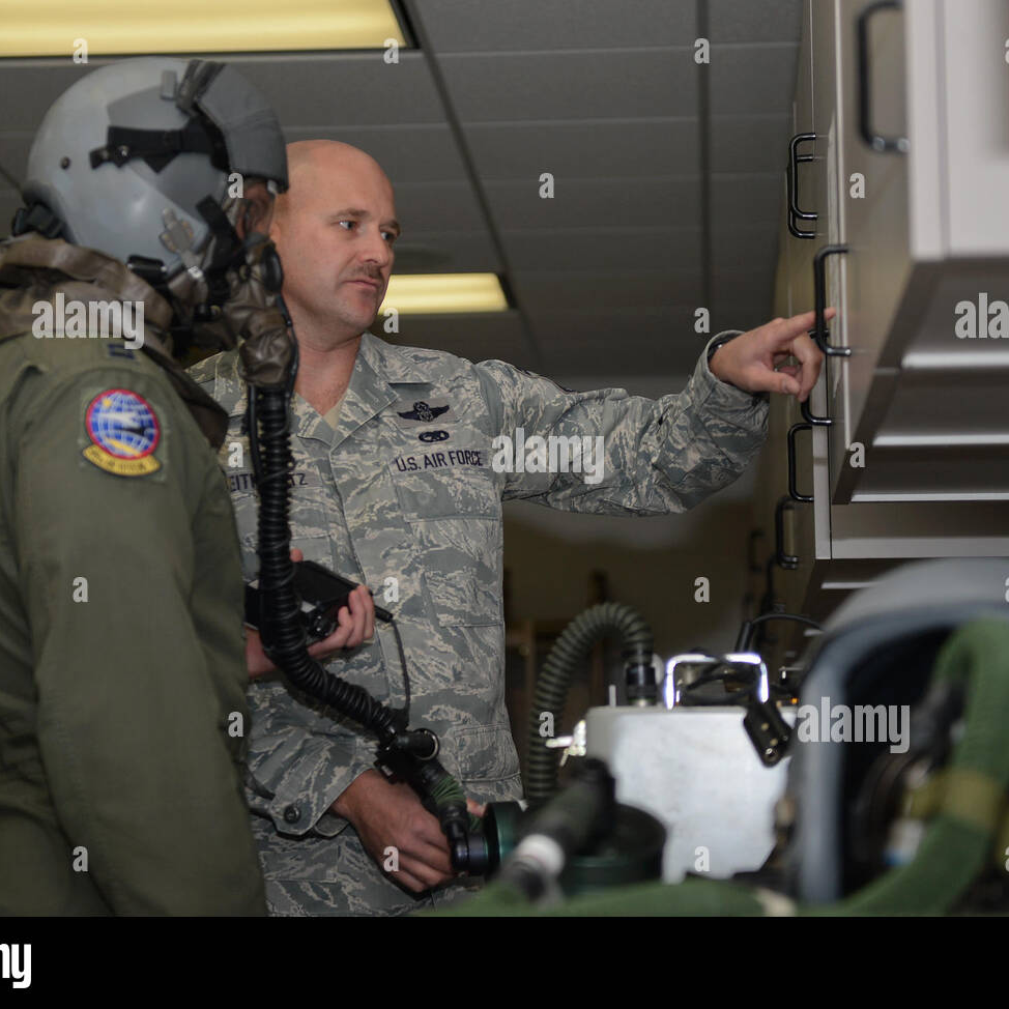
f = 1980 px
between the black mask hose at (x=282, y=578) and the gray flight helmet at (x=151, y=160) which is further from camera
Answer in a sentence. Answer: I think the black mask hose.
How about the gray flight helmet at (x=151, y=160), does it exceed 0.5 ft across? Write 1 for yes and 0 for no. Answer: 1
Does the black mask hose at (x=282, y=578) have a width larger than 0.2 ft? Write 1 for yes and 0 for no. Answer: 0
